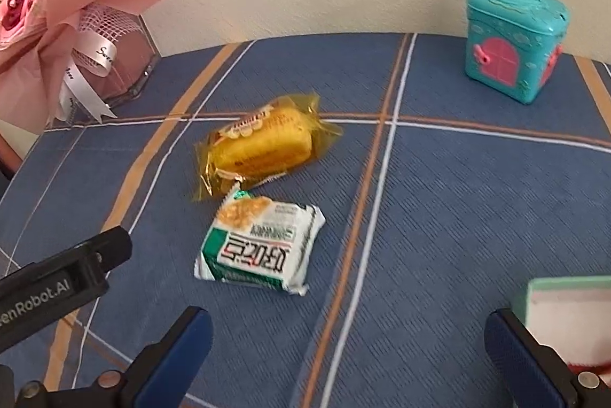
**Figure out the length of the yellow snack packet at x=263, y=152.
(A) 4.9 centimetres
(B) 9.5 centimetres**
B

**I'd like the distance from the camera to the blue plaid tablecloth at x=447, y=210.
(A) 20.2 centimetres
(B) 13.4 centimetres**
A

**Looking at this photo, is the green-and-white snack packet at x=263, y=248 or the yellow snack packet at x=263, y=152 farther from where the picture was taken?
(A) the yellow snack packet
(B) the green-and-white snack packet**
A

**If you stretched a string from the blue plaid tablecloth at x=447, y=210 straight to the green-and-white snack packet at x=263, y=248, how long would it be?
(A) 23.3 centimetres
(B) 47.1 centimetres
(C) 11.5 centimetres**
C

